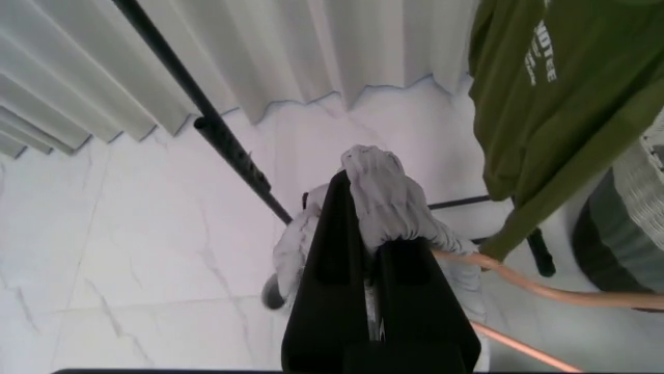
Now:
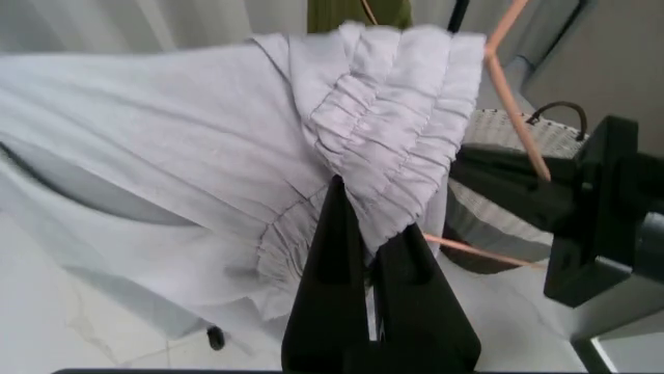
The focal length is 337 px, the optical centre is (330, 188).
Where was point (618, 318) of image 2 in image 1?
out of view
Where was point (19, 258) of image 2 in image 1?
[166, 187]
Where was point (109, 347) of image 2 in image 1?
[225, 281]
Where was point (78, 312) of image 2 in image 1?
[204, 244]
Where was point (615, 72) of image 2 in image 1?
out of view
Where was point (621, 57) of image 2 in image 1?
out of view
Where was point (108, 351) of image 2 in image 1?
[224, 284]
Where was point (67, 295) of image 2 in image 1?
[198, 227]
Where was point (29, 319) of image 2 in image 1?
[169, 240]
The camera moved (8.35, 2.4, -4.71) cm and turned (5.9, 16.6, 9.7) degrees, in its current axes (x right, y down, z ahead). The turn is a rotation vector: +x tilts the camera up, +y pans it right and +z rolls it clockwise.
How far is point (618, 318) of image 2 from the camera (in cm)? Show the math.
Match in image 1: out of view, so can't triangulate
Estimated depth: about 107.8 cm
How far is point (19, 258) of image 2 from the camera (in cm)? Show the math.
Match in image 1: (166, 187)
Lens distortion: too large to triangulate
Estimated depth: about 120.8 cm
